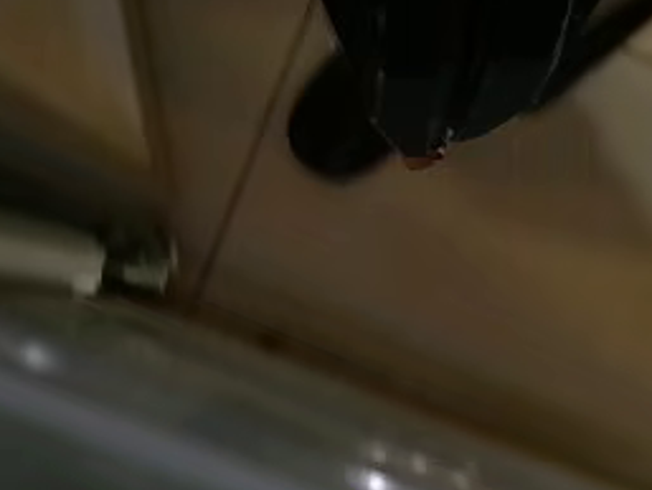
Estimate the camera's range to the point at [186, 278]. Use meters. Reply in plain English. The point at [186, 278] sits 0.649 m from the camera.
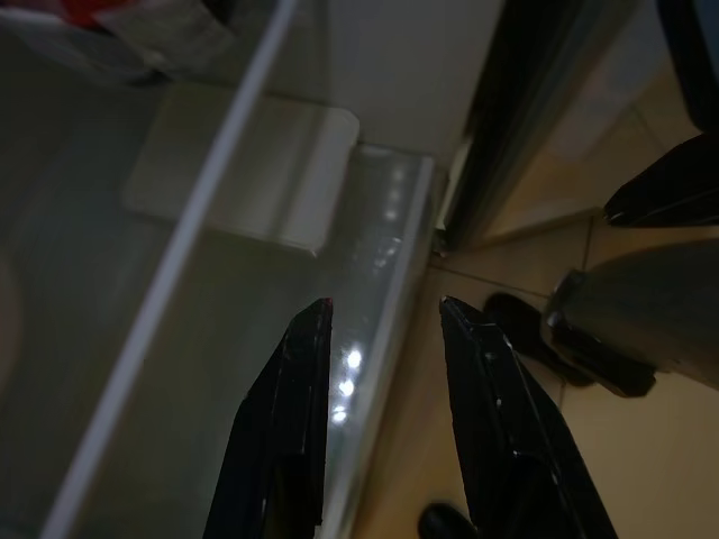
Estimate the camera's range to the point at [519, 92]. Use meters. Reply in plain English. The point at [519, 92] sits 0.298 m from the camera.
